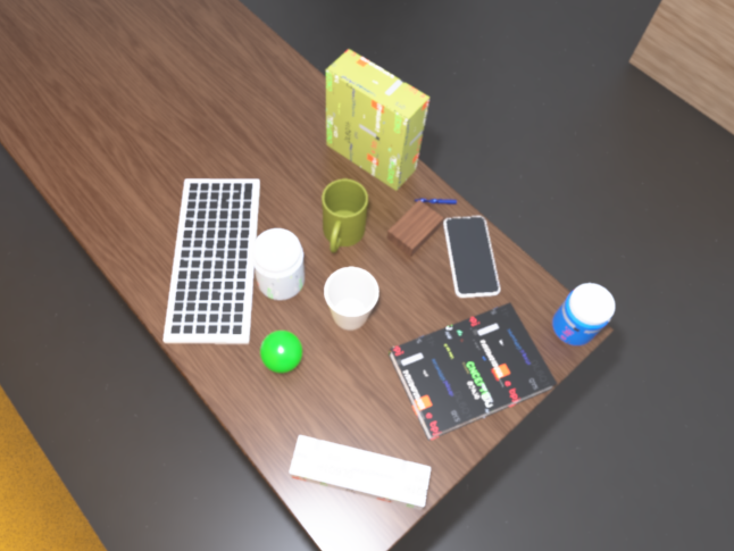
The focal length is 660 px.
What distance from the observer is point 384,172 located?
1151 mm

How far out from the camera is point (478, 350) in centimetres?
101.6

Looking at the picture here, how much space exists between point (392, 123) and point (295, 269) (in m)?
0.27

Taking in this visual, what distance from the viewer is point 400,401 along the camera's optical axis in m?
1.00

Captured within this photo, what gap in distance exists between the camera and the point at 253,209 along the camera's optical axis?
3.690 feet

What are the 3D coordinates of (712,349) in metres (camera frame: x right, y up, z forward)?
(0.915, -0.195, 1.814)

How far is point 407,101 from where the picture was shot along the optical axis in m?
1.02

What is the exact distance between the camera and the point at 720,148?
212.2 centimetres

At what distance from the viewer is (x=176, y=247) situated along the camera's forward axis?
1.09 metres

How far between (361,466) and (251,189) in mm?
504

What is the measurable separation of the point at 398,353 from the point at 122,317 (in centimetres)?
104.1

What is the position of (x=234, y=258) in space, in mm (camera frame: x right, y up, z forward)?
(-217, 28, 1080)

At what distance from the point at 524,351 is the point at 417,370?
0.17 meters

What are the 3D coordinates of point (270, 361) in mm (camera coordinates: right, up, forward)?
(-140, -126, 968)

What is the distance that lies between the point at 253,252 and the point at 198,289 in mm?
134

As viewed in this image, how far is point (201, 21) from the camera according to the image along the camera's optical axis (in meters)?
1.34

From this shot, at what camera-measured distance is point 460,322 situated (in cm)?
103.5

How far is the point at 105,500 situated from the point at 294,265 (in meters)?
0.94
